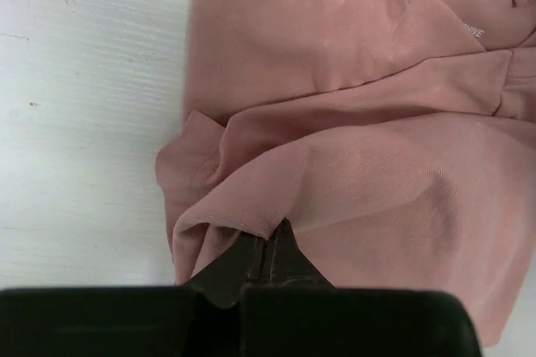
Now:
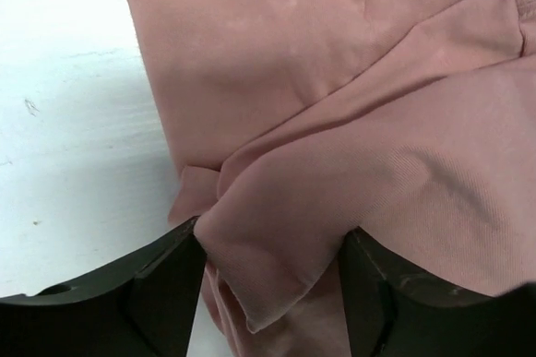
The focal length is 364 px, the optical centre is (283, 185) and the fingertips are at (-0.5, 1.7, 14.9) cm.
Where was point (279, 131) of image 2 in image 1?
[287, 105]
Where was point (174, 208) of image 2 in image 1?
[169, 146]
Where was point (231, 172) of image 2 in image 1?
[235, 131]
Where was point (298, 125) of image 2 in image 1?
[305, 106]
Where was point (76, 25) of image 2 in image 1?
out of view
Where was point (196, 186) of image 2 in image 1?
[198, 134]
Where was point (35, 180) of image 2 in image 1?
[45, 64]
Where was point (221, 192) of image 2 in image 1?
[223, 147]
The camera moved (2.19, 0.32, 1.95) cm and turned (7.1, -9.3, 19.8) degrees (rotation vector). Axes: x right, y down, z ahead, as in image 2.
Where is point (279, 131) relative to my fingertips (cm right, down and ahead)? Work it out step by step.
Same point in image 1: (287, 105)
Lens distortion: small
With the camera's turn undone = (287, 105) rotated by (-7.1, 9.3, -19.8) degrees = (325, 143)
Shift in x = 325 − 279 = 46 px
Pixels from centre = 325 − 283 = 42 px
Depth = (focal length × move right − pixels from centre × move ahead) / shift = (364 × 2.19 − 42 × 1.95) / 46 = (797.16 − 81.9) / 46 = 715.26 / 46 = 15.5 cm
Right of the camera = (x − centre x) × depth / focal length = (279 − 283) × 15.5 / 364 = -0.2 cm
Down from the camera = (y − centre y) × depth / focal length = (131 − 185) × 15.5 / 364 = -2.3 cm
From the fingertips = (right, down, depth) − fingertips = (-0.2, -2.3, 15.5) − (-0.5, 1.7, 14.9) = (0.3, -4.0, 0.6) cm
If I closed now, would that point be between the fingertips? no
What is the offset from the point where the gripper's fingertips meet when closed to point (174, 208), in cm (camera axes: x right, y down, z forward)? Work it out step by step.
Same point in image 1: (169, 146)
Lens distortion: small
With the camera's turn undone = (169, 146) rotated by (-7.1, 9.3, -19.8) degrees = (232, 221)
Shift in x = 232 − 174 = 58 px
Pixels from centre = 232 − 283 = -51 px
Depth = (focal length × move right − pixels from centre × move ahead) / shift = (364 × 2.19 − (-51) × 1.95) / 58 = (797.16 − (-99.45)) / 58 = 896.61 / 58 = 15.5 cm
Right of the camera = (x − centre x) × depth / focal length = (174 − 283) × 15.5 / 364 = -4.6 cm
Down from the camera = (y − centre y) × depth / focal length = (208 − 185) × 15.5 / 364 = 1.0 cm
From the fingertips = (right, down, depth) − fingertips = (-4.6, 1.0, 15.5) − (-0.5, 1.7, 14.9) = (-4.1, -0.7, 0.6) cm
If I closed now, would that point be between the fingertips? maybe
